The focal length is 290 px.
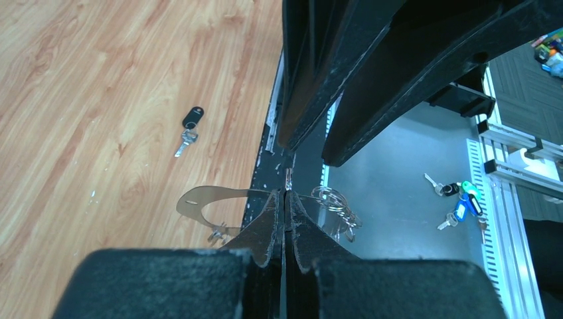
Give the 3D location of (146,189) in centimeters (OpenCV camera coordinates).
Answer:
(-20.5, 3.9, 41.8)

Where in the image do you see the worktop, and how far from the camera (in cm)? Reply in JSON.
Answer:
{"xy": [99, 80], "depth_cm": 46.2}

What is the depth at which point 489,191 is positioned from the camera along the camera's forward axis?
624 mm

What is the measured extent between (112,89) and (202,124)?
0.152 metres

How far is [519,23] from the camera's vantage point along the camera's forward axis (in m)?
0.097

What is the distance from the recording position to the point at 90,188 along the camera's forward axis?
1.301ft

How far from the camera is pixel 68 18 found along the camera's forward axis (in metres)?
0.488

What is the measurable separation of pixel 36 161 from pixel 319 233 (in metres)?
0.464

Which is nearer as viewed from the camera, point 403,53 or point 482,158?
point 403,53

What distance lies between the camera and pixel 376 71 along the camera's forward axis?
0.140m

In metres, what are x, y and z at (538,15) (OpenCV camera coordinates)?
(0.083, -0.048, 0.094)

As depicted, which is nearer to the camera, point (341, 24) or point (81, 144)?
point (341, 24)

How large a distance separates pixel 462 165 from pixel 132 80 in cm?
68.1

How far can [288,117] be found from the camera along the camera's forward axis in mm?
136

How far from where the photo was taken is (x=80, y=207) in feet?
1.259

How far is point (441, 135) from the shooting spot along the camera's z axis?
2.128 ft

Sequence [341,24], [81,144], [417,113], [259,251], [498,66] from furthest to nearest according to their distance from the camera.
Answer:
[498,66], [417,113], [81,144], [341,24], [259,251]

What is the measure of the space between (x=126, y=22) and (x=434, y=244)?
2.287ft
